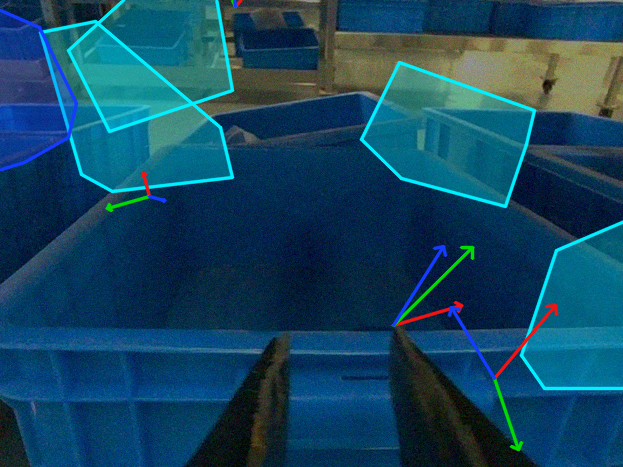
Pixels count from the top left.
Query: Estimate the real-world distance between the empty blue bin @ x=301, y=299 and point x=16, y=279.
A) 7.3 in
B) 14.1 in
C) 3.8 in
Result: B
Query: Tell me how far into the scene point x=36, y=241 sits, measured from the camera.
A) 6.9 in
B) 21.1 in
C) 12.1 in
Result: B
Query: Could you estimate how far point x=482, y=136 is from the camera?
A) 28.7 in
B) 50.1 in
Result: A
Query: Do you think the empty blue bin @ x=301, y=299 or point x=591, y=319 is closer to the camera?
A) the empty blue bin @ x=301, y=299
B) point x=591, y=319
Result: B
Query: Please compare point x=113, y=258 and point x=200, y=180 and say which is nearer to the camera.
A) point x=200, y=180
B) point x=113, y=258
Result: B
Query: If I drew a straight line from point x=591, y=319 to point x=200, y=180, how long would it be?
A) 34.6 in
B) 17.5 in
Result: B
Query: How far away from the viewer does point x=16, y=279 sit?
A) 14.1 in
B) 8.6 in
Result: B
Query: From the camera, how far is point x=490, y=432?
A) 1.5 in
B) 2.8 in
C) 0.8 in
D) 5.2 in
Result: B
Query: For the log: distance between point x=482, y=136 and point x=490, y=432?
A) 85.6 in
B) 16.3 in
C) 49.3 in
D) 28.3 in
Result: D
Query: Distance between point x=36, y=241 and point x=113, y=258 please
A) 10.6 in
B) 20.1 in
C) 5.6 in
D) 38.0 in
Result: A
